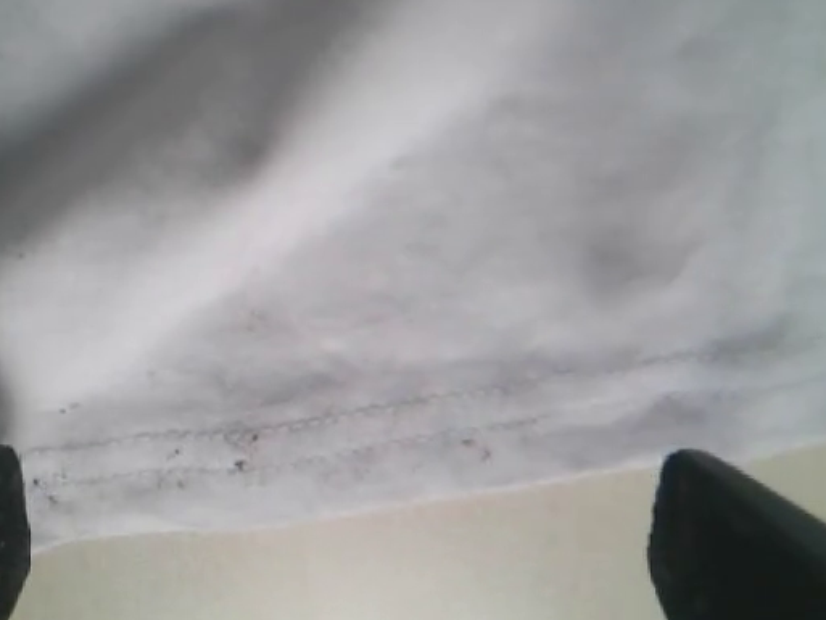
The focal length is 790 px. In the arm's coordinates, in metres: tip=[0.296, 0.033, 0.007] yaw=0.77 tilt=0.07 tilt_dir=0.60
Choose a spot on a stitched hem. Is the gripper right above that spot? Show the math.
Stitched hem: at (390, 414)
Spot straight below the gripper: (323, 400)
Error right in the image: about 0.013 m
Error up in the image: about -0.003 m
Image right, in the arm's axes = (cos(yaw), sin(yaw)) = (cos(0.77), sin(0.77)) = (0.718, 0.696)
Image up, in the arm's axes = (-sin(yaw), cos(yaw)) = (-0.696, 0.718)
Move = error right * image right + error up * image up = 0.013 * (0.718, 0.696) + (-0.003) * (-0.696, 0.718) = (0.011, 0.007) m
Goal = tip + move = (0.296, 0.033) + (0.011, 0.007) = (0.307, 0.040) m
Length of the move = sqrt(0.011^2 + 0.007^2) = 0.013 m
Lined up (within 0.02 m)? 0.013 < 0.02, so yes
